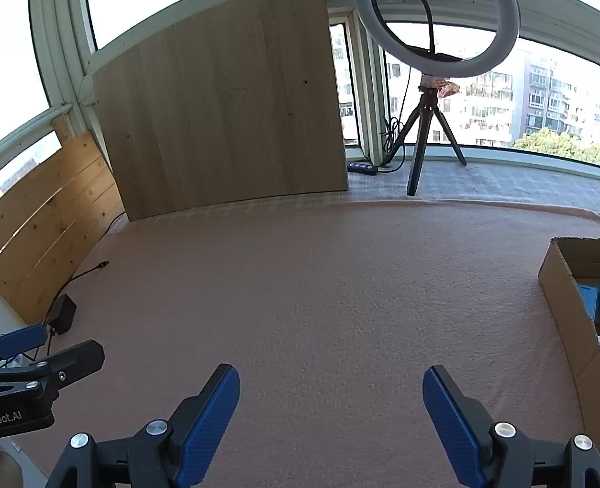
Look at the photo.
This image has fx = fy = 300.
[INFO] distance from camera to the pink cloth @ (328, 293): 34.5 centimeters
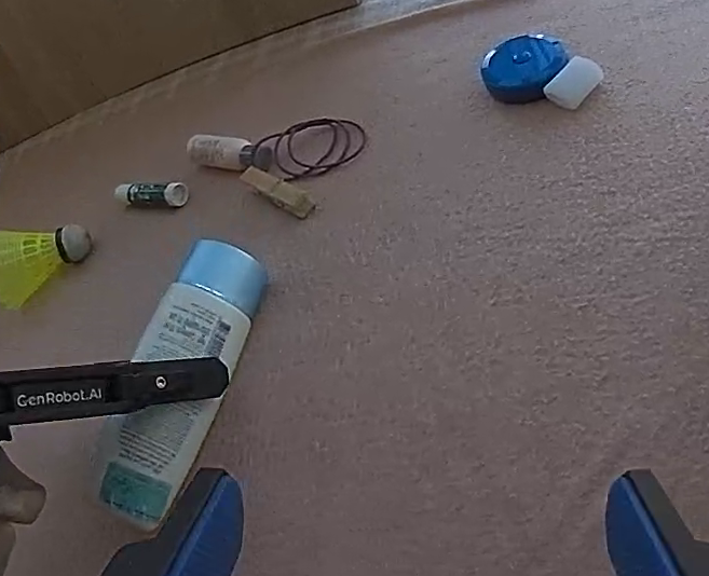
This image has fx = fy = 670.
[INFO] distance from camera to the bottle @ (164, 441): 28.2 centimeters
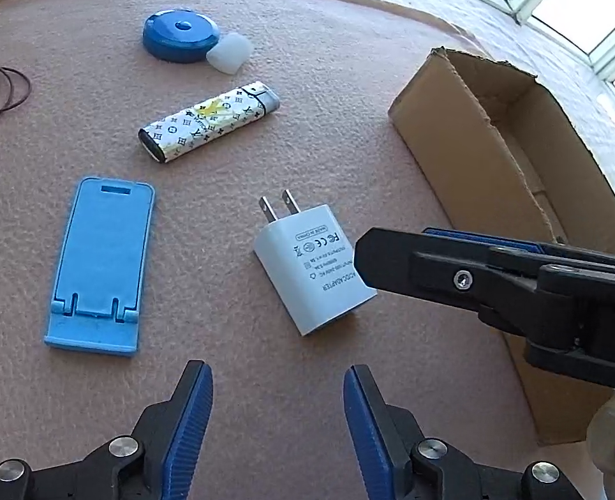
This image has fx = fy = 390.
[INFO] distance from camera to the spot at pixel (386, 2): 36.8 centimeters
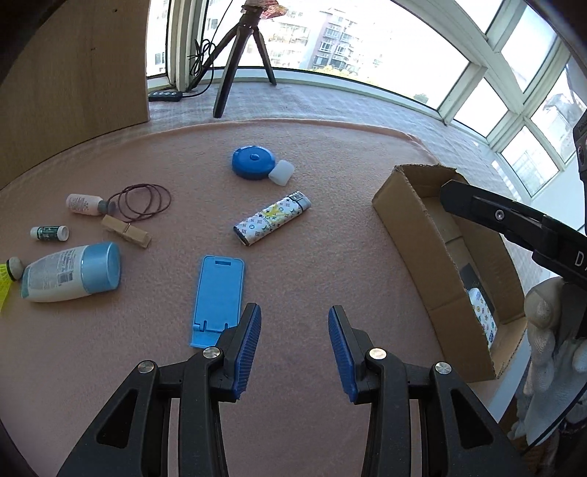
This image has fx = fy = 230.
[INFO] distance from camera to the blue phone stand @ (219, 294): 16.9 centimeters
